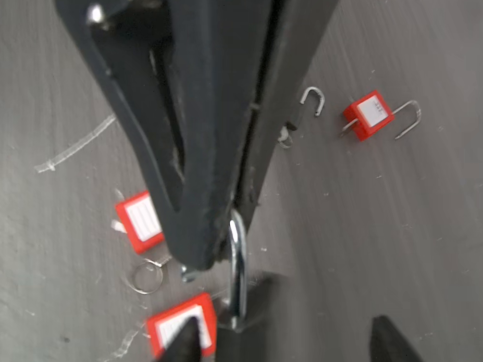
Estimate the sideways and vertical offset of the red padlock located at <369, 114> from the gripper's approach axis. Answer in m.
0.092 m to the right, then 0.045 m down
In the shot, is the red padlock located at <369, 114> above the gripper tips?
yes
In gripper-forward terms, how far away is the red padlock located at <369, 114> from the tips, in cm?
27.2 cm
